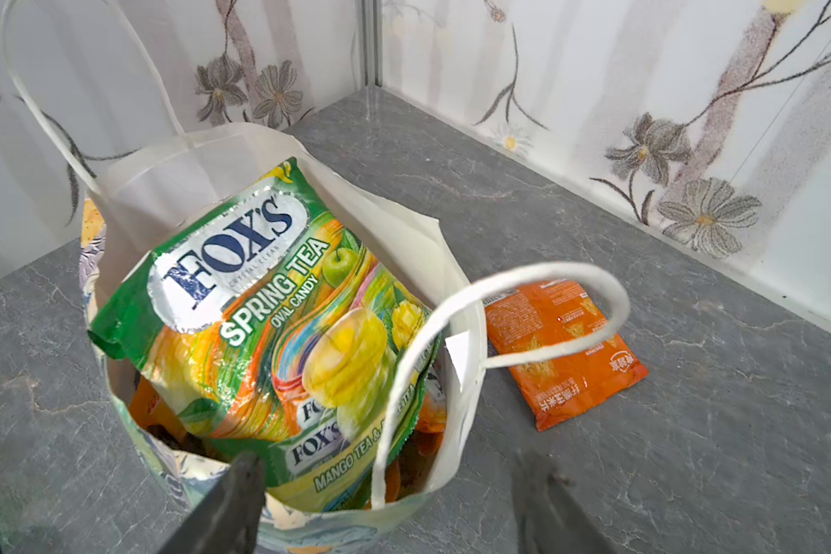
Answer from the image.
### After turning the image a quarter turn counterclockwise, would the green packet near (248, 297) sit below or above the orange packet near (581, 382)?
below

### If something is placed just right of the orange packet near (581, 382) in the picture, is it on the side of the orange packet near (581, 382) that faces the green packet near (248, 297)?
no

